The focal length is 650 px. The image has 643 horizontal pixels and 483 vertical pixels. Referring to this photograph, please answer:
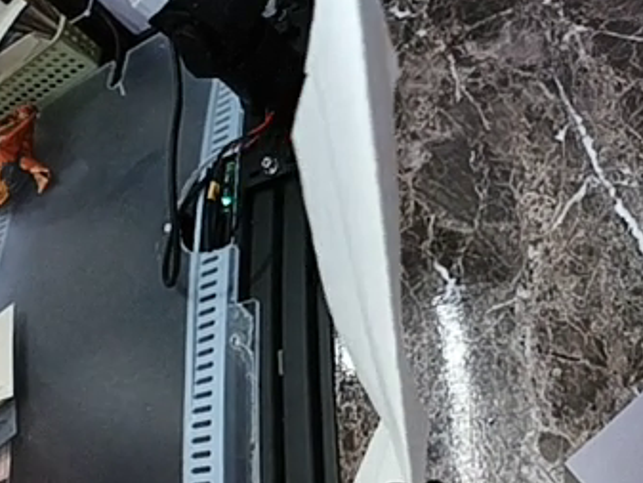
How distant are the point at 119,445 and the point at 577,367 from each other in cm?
34.9

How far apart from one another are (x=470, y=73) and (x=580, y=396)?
24.5cm

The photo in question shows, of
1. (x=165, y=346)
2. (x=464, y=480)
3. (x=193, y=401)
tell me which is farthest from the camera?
(x=165, y=346)

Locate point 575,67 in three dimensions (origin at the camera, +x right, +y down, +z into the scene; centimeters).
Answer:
(16.9, -11.5, 40.2)

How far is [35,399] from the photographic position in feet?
1.89

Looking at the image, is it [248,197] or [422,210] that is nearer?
[422,210]

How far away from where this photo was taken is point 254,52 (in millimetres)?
495

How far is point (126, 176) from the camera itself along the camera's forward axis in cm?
63.6

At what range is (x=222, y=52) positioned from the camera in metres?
0.46

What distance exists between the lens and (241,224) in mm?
512

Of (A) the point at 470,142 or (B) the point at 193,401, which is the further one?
(B) the point at 193,401

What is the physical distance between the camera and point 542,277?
357mm

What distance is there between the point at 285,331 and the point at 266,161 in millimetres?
140

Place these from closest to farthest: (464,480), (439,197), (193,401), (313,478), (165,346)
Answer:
1. (464,480)
2. (313,478)
3. (439,197)
4. (193,401)
5. (165,346)

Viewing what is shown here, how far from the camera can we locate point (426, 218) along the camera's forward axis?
0.42 meters

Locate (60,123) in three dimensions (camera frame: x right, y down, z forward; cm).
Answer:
(-33.6, -14.2, 78.2)

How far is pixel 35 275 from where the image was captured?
0.66 metres

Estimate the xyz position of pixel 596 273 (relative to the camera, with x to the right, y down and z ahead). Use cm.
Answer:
(15.1, 2.0, 34.0)

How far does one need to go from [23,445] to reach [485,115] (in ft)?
1.64

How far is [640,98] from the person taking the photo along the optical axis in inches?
14.40

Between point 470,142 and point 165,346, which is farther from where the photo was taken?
point 165,346

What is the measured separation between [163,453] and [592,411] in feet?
0.99

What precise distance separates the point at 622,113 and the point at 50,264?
0.56m
